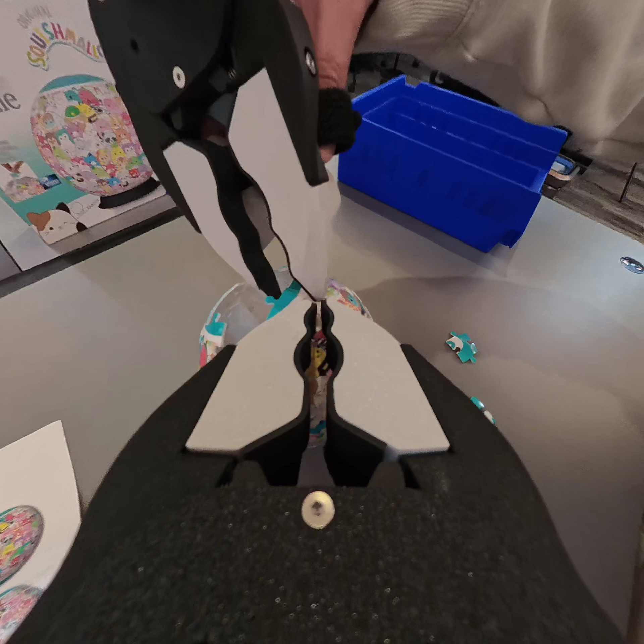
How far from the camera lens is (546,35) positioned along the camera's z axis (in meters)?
0.144

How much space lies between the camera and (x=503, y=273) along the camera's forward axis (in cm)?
37.7

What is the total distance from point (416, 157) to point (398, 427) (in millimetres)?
387

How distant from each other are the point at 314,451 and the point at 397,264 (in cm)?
25.6

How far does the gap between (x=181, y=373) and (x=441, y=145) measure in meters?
0.564

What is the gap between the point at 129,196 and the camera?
0.356 meters

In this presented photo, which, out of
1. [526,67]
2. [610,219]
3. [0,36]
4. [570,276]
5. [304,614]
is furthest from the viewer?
[610,219]

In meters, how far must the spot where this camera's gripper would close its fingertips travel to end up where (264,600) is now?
0.115

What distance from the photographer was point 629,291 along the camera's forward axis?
0.382 metres

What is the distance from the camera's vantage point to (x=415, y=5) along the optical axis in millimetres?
135

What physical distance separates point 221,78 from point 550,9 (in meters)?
0.172

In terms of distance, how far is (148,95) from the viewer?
0.114 metres

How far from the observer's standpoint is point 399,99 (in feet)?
1.588

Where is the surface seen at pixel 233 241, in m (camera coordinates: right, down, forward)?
(-0.045, -0.041, 0.138)

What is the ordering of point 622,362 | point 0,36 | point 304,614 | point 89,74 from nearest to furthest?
point 304,614
point 0,36
point 89,74
point 622,362

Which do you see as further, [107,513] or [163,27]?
[163,27]

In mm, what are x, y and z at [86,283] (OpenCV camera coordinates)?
(-260, -43, 299)

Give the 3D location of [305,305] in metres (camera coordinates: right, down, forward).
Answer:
(-0.007, -0.007, 0.118)

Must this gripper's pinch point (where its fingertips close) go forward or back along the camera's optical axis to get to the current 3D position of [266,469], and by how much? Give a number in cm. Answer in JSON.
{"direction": "back", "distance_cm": 7.4}

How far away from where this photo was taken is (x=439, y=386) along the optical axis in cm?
7.9

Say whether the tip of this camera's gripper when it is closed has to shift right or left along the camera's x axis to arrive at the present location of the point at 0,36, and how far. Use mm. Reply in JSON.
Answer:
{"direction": "left", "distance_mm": 254}

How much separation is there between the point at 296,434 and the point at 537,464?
0.286 meters

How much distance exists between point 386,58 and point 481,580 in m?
3.962

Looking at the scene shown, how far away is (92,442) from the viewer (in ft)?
0.719

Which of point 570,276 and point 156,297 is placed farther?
point 570,276

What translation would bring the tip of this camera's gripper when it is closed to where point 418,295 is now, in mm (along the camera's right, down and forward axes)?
(122, -23, 196)

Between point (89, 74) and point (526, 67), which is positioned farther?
point (89, 74)
